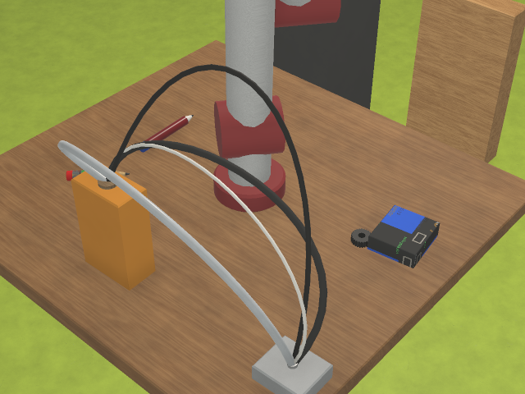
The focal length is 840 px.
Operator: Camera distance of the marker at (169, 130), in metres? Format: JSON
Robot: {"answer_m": 1.45}
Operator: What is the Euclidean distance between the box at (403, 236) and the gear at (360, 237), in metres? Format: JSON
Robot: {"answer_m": 0.07}
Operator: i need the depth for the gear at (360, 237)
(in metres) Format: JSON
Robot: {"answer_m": 1.26}
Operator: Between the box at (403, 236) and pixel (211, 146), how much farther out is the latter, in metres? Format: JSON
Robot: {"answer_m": 0.22}
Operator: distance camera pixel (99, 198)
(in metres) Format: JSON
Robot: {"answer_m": 1.10}
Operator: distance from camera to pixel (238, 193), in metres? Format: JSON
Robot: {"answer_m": 1.29}
